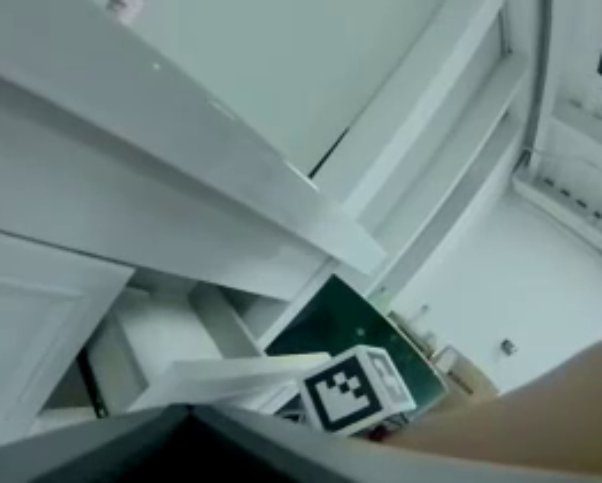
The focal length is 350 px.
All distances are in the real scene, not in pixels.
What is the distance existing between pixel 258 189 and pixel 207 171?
53mm

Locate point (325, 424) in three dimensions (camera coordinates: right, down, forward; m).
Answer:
(0.025, 0.147, 0.271)

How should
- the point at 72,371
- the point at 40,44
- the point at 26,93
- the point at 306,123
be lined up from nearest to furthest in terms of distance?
the point at 40,44 < the point at 26,93 < the point at 72,371 < the point at 306,123

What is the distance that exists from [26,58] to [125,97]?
0.050m

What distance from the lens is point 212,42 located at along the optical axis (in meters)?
0.841

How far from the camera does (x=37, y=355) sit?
0.241m

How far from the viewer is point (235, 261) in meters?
0.359

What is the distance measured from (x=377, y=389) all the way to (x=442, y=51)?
1622mm

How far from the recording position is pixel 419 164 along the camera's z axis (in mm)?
2247

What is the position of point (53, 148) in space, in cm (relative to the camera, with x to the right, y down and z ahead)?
(-13.9, -5.6, 16.1)

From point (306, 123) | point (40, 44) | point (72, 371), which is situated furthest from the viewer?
point (306, 123)

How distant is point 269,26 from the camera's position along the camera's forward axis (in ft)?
3.075

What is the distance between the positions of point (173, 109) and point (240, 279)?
0.250 m

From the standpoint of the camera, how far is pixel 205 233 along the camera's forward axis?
0.983ft

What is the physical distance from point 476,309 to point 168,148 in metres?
4.107

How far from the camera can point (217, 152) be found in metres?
0.204

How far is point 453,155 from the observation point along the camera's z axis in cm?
231.9

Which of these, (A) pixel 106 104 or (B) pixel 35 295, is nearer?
(A) pixel 106 104

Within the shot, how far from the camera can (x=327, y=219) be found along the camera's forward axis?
13.93 inches

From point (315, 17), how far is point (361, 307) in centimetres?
90.7

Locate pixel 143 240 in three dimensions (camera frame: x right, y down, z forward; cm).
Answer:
(-12.3, -0.1, 25.3)

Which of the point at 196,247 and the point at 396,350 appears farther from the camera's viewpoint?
the point at 396,350

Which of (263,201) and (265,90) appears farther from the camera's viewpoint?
(265,90)
